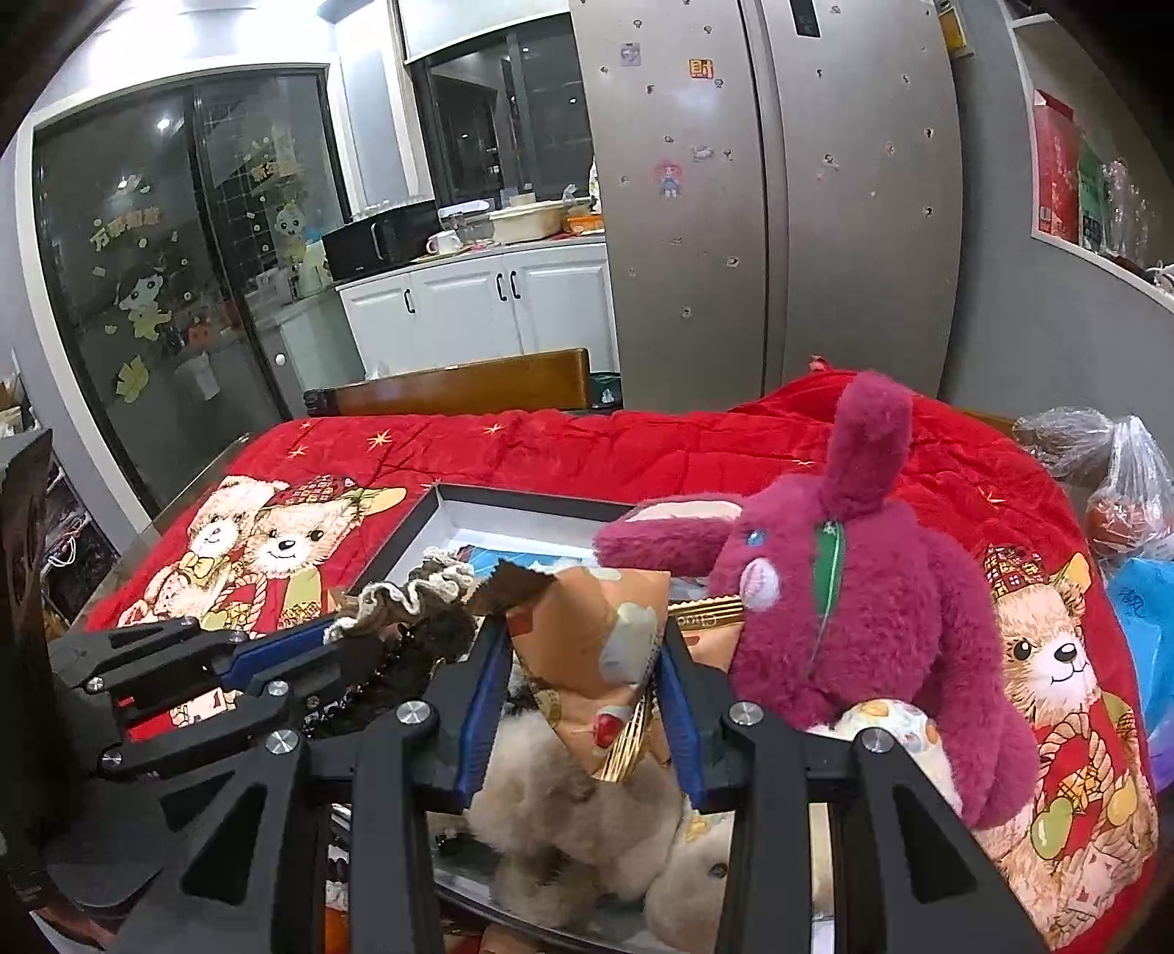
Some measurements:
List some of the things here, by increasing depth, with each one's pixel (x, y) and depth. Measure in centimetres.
beige plush toy: [566, 838]; 11.0 cm
magenta plush rabbit: [848, 600]; 11.7 cm
wooden chair: [560, 379]; 50.6 cm
black microwave: [389, 239]; 147.8 cm
white mug: [447, 241]; 155.3 cm

